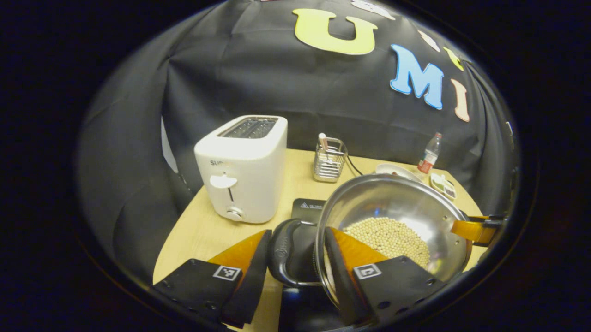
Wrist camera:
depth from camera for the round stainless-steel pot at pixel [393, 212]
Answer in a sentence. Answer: Its depth is about 8.8 in.
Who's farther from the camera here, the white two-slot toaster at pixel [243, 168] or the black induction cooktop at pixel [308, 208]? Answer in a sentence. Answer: That would be the black induction cooktop.
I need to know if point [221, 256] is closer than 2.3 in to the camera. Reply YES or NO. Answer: NO
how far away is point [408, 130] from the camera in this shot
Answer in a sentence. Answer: The depth is 20.4 in.
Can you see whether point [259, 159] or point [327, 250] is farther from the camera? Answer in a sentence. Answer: Point [259, 159] is further.
